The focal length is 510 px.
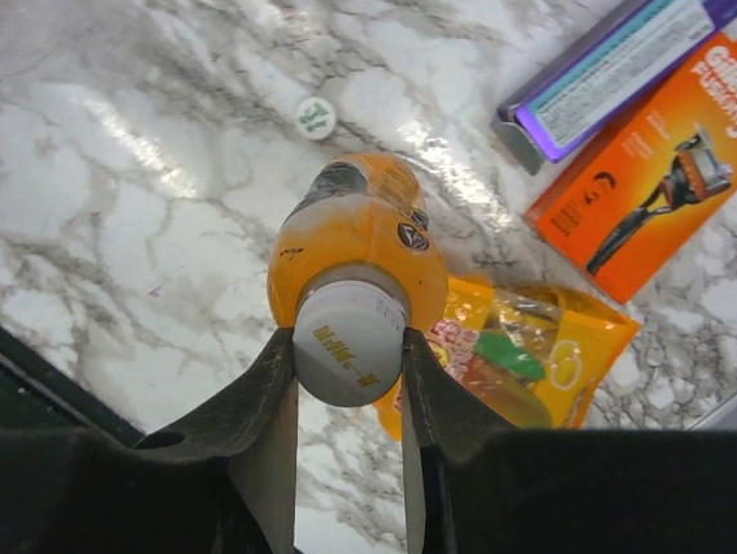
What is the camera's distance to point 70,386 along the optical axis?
16.90 inches

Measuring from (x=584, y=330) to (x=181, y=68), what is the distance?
331mm

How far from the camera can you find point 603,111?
330mm

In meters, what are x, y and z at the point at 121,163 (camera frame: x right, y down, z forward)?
(-0.181, -0.083, 0.373)

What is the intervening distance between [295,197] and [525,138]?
0.169 metres

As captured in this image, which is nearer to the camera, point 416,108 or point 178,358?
point 416,108

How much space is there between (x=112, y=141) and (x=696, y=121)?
1.363 ft

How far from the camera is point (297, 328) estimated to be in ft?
0.453

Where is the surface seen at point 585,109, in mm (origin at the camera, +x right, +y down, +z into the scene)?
(143, -110, 330)

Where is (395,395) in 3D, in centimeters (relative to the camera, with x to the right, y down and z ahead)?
(1.9, 8.4, 36.1)

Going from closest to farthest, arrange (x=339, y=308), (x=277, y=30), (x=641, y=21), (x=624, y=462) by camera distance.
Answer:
(x=624, y=462) < (x=339, y=308) < (x=641, y=21) < (x=277, y=30)

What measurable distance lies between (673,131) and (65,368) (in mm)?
502

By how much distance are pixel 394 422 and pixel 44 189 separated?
1.015ft

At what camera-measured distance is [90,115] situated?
14.29 inches

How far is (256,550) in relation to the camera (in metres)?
0.076

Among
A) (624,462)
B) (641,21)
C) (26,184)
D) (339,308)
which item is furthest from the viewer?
(26,184)

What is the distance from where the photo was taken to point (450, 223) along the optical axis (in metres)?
0.391

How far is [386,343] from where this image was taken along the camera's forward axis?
0.454 ft

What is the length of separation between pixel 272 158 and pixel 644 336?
335mm

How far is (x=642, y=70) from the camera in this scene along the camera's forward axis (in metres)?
0.322

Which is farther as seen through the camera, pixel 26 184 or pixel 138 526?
pixel 26 184

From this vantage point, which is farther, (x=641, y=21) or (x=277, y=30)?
(x=277, y=30)

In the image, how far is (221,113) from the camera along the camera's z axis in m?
0.364
